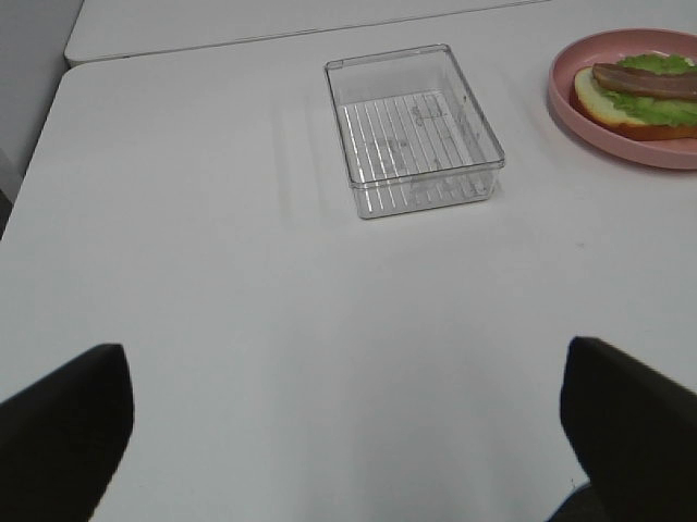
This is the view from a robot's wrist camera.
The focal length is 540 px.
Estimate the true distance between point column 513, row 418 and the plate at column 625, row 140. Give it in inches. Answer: Somewhere around 11.0 inches.
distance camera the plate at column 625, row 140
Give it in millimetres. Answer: Approximately 484 millimetres.
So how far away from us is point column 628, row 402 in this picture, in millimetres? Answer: I'd say 97 millimetres.
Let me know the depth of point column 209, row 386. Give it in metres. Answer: It's roughly 0.389 metres from the lens.
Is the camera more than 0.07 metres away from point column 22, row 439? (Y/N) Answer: Y
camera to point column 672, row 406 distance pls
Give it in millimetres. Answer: It's 88 millimetres away.
